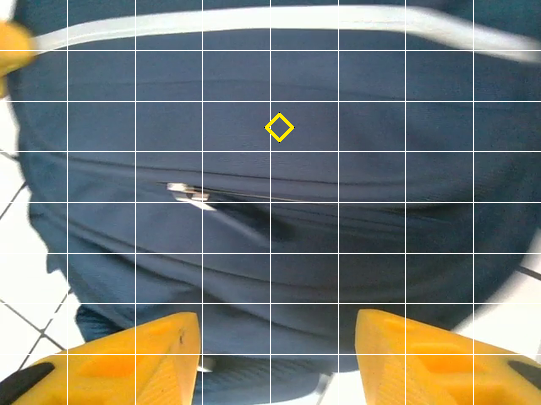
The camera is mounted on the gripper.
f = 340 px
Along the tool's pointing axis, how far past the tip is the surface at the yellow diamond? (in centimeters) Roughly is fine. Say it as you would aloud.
six centimetres

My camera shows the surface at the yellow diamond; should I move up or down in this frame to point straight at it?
up

